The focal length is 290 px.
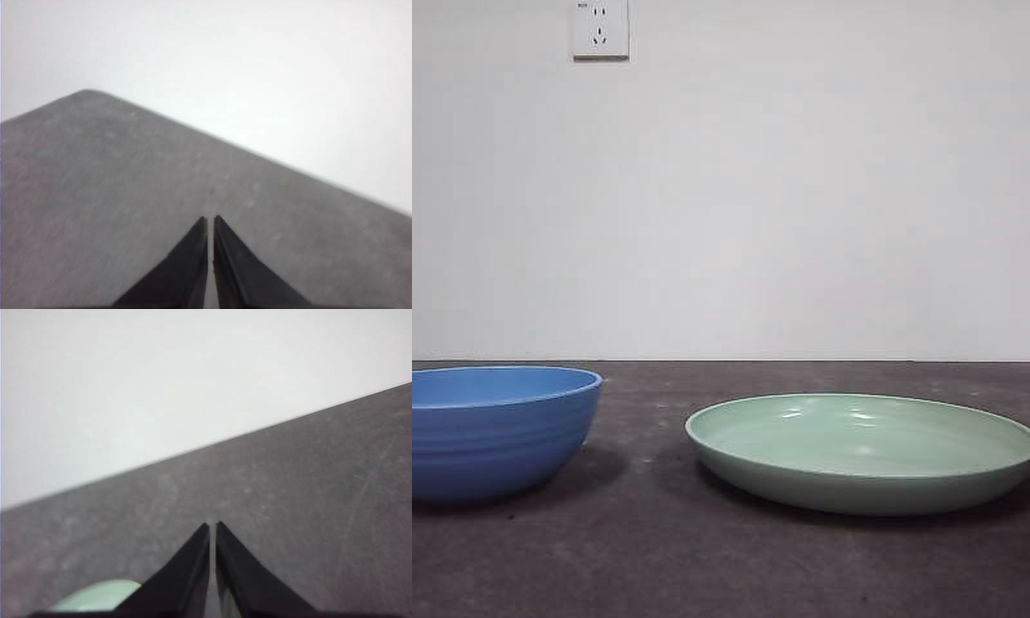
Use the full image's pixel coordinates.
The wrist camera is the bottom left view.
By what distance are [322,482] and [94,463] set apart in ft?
2.06

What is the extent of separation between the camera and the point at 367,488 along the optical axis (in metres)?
0.39

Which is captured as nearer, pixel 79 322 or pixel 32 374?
pixel 79 322

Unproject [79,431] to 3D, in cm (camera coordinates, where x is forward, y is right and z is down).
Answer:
(77.8, -35.3, -8.1)

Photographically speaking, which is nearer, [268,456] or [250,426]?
[268,456]

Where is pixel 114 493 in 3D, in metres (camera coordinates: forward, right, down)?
(0.698, -0.232, 0.074)

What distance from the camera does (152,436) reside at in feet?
2.50

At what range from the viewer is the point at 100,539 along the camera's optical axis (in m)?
0.52

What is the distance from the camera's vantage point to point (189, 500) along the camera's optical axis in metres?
0.53

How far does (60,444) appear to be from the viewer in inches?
31.52

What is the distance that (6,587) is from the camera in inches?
19.14

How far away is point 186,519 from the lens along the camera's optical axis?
1.568 ft

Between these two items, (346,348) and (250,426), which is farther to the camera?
(250,426)

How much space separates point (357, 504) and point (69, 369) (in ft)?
2.24

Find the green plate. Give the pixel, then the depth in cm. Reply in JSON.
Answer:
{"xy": [102, 596], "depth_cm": 35.6}

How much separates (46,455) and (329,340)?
2.549 ft

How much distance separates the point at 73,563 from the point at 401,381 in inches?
29.46

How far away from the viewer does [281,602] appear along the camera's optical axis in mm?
69
